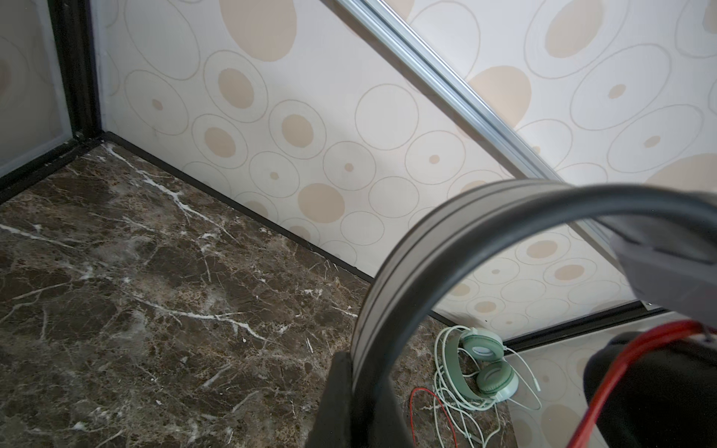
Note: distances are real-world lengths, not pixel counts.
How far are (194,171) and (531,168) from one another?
630mm

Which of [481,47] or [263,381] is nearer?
[481,47]

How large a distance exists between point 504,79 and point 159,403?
2.024ft

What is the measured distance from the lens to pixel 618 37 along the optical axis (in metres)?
0.308

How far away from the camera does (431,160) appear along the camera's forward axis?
17.85 inches

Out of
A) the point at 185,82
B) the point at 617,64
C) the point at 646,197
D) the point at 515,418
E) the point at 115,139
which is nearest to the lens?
the point at 646,197

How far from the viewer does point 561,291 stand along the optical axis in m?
0.640

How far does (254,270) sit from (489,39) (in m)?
0.508

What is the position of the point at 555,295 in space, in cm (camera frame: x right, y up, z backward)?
(52.2, -17.6, -65.6)

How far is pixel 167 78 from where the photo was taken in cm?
41.1

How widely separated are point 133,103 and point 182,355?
1.349 feet

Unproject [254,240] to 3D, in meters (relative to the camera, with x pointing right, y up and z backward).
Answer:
(-0.209, -0.032, -0.520)

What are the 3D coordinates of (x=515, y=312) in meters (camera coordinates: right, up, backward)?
(0.465, -0.240, -0.728)

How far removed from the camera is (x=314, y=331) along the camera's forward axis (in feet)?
1.620

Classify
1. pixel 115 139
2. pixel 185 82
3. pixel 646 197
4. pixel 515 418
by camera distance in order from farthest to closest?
1. pixel 515 418
2. pixel 115 139
3. pixel 185 82
4. pixel 646 197

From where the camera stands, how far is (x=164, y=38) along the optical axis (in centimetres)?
37.3

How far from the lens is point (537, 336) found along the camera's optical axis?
2.515 feet

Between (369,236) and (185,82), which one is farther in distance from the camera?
(369,236)

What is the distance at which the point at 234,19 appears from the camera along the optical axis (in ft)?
1.139

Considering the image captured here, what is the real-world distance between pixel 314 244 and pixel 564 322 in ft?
2.445

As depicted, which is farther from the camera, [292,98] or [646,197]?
[292,98]

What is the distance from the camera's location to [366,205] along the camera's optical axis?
1.777ft

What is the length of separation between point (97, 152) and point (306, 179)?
35.6 centimetres
